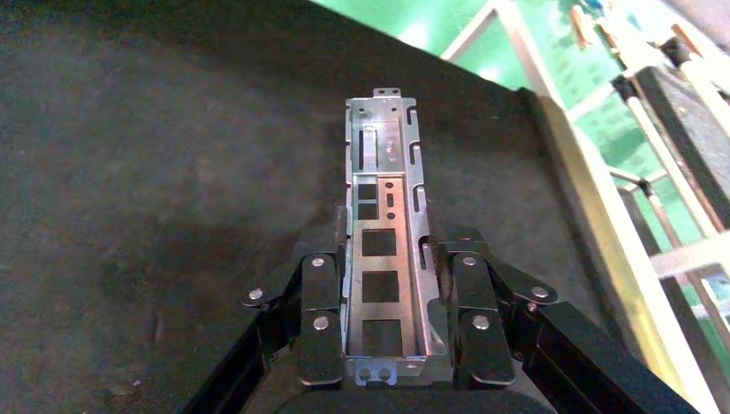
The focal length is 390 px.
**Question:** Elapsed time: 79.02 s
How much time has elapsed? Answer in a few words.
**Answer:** 79.02 seconds

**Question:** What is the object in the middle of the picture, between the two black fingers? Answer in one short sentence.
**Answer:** It is a long, narrow metal part with rectangular holes in it.

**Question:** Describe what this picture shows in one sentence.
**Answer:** A black two-fingered gripper is around a long silver metal bracket with square cutouts, above a dark surface, with a pale frame and a green floor off to the right.

**Question:** Where along the depth axis is the point seen at [164, 170], counting from the camera?
**Answer:** 0.185 metres

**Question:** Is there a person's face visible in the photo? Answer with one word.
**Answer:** No

